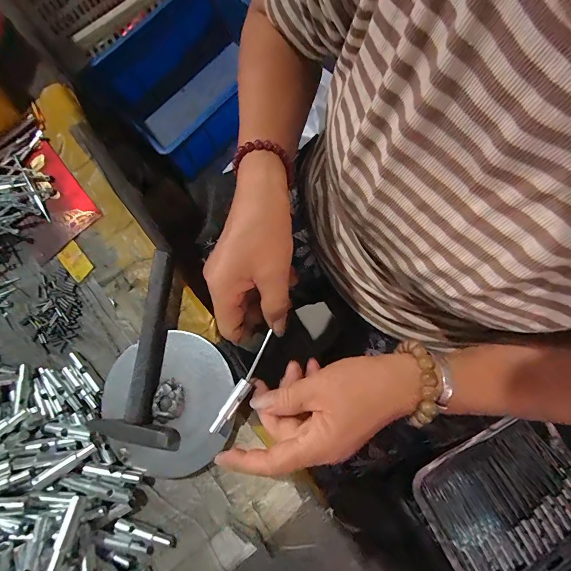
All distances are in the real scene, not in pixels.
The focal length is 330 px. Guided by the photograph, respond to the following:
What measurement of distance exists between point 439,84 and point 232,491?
1.116ft

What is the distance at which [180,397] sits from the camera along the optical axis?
297 millimetres

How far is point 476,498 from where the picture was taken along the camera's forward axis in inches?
20.86

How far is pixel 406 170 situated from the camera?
0.787 feet

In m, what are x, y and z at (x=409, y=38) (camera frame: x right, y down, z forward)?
(0.073, -0.145, 0.194)

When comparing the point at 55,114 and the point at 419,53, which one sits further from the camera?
the point at 55,114

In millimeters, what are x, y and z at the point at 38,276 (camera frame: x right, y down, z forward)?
(-267, -10, 357)

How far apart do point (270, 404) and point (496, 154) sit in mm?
237

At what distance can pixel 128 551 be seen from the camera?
0.285m

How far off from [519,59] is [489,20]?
0.081 ft

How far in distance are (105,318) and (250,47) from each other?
0.302 metres

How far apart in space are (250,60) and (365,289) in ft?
0.847

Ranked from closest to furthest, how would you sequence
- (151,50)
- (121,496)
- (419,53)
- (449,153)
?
(419,53) → (449,153) → (121,496) → (151,50)

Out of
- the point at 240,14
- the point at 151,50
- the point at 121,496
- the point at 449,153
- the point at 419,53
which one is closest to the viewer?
the point at 419,53

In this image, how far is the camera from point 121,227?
13.89 inches

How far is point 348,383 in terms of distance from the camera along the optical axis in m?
0.255

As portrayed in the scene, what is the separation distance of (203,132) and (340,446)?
0.739 metres

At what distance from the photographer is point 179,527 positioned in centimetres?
28.9

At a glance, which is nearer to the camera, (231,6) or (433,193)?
(433,193)

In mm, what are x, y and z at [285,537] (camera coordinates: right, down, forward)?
(0, 209, 274)

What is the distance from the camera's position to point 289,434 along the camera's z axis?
0.867 ft

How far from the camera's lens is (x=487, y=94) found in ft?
0.595

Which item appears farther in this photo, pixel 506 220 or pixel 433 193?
pixel 433 193
